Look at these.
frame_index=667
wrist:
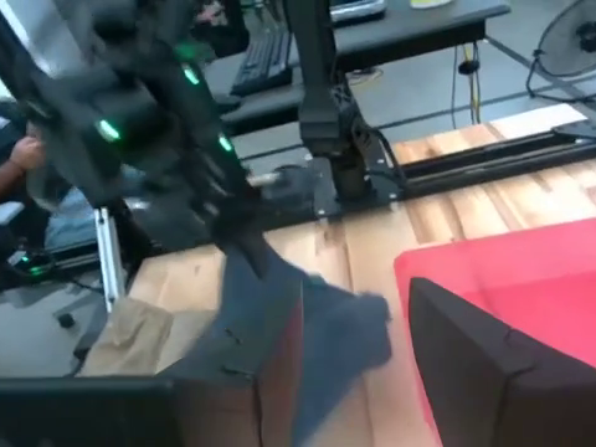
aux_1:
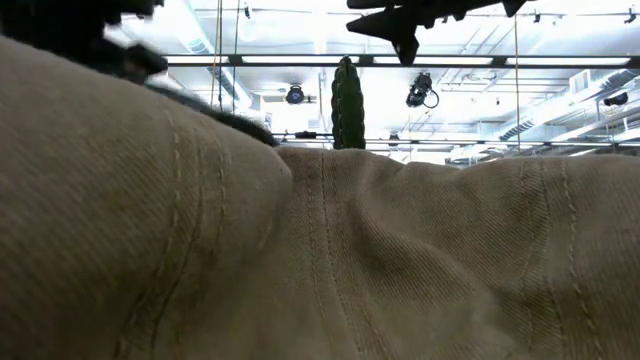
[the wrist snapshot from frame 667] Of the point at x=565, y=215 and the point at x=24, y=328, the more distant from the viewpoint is the point at x=24, y=328.
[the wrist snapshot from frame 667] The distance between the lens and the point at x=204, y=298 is 55.6 centimeters.
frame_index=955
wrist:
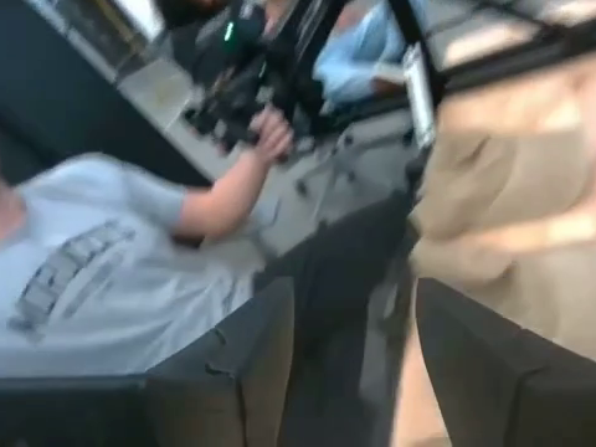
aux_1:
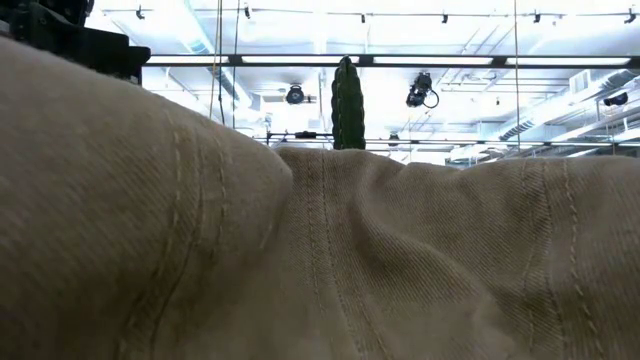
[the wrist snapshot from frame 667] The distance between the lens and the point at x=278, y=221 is 63.1 centimeters.
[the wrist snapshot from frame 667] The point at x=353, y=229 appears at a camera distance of 57.8 centimeters.
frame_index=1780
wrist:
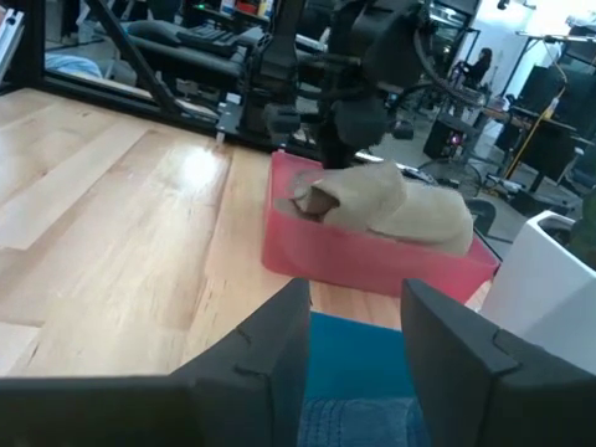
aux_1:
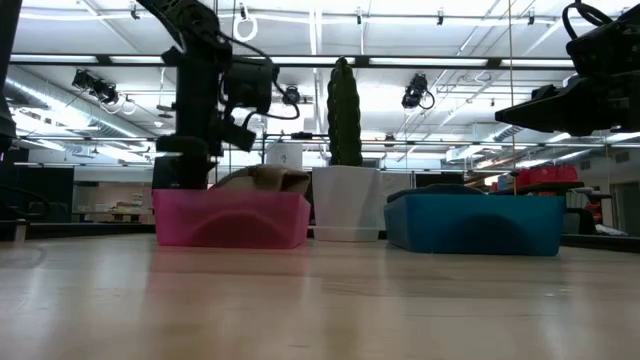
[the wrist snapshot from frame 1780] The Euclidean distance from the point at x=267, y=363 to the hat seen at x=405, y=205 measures 38.9 centimeters.
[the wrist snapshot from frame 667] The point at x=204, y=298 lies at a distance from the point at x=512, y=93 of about 257.4 centimeters.
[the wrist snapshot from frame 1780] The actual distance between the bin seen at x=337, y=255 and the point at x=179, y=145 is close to 34.7 centimeters.
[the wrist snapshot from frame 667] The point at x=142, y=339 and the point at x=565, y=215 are 52.3 centimeters apart.
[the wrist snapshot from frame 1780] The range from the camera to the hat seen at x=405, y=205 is 42.9 centimeters.
